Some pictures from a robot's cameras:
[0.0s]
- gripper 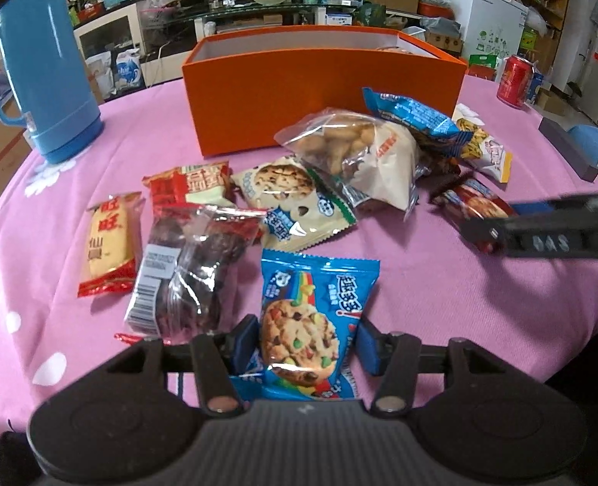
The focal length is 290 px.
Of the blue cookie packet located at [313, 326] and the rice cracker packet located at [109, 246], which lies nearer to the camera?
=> The blue cookie packet
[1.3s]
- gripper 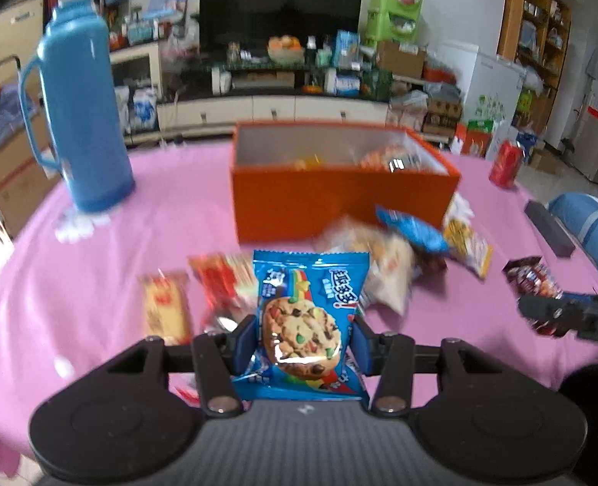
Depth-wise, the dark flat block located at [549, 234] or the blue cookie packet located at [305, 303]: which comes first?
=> The blue cookie packet
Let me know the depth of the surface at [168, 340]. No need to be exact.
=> 226 millimeters
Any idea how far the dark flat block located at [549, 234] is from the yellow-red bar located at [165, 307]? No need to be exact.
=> 635 millimeters
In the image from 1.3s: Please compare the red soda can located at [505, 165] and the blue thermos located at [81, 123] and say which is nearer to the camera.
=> The blue thermos
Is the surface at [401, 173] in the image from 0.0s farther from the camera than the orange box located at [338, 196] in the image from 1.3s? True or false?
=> False
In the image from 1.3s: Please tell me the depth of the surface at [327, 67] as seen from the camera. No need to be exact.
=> 1442 millimeters
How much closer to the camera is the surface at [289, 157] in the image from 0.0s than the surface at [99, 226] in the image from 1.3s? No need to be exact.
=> 132 millimeters
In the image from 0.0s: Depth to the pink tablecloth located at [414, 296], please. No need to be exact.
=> 178 millimeters
